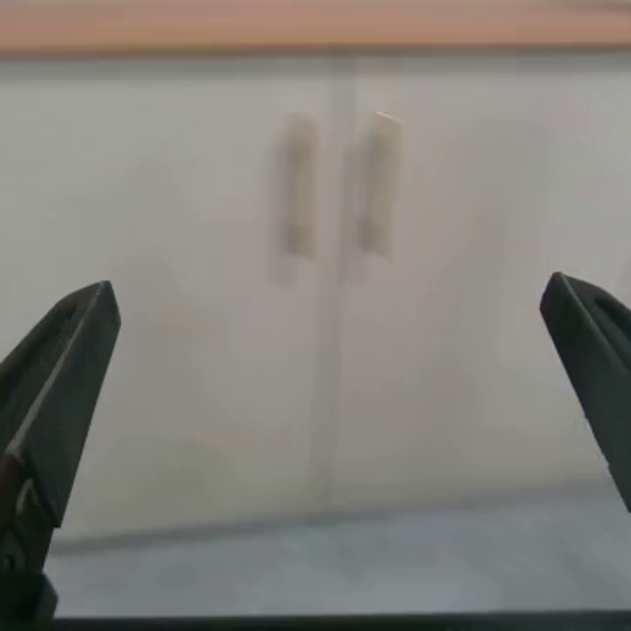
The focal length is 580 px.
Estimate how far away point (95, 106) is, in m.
0.488
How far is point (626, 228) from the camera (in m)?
0.651
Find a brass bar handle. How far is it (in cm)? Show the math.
Pixel: (388, 125)
Edges: (376, 252), (389, 116)
Size in pixels = sqrt((389 - 376)^2 + (252 - 116)^2) = 137 px
Actual size ≈ 13.8 cm
Depth = focal length * actual size / size in pixels = 580 * 13.8 / 137 = 58.4 cm
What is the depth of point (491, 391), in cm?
76.0
